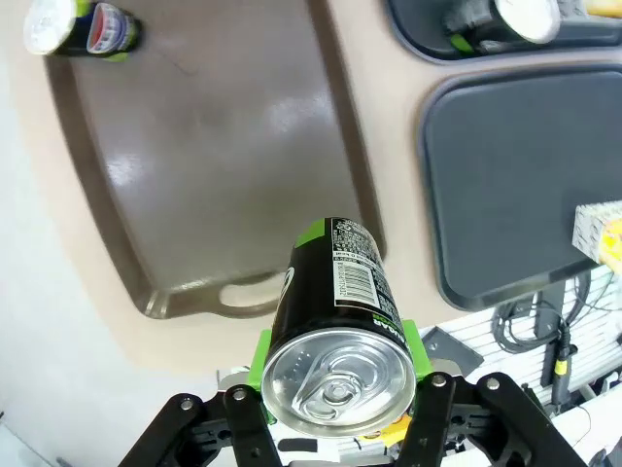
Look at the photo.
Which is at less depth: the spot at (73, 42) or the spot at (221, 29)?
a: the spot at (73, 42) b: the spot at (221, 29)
a
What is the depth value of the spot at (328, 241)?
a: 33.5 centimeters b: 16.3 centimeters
b
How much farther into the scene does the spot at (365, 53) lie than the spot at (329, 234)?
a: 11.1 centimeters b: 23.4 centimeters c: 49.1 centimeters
a
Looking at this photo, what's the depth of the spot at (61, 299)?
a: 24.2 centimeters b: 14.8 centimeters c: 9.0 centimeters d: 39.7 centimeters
d
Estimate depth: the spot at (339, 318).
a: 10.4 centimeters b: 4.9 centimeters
a
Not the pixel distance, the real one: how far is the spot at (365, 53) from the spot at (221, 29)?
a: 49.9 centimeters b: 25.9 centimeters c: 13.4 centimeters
c
